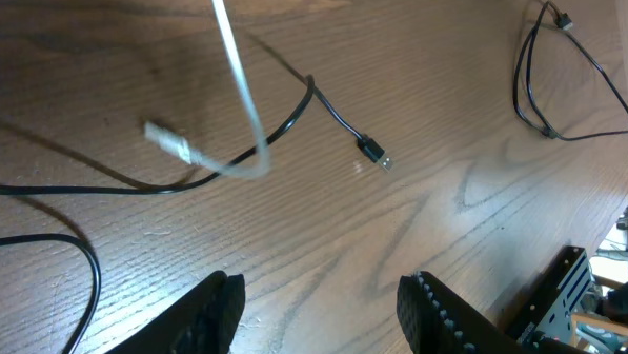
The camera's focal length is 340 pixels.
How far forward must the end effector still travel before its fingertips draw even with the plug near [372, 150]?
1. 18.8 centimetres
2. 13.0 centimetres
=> 1.
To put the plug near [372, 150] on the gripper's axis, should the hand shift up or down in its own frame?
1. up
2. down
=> 2.
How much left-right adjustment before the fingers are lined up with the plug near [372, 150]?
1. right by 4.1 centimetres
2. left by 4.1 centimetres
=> 1.
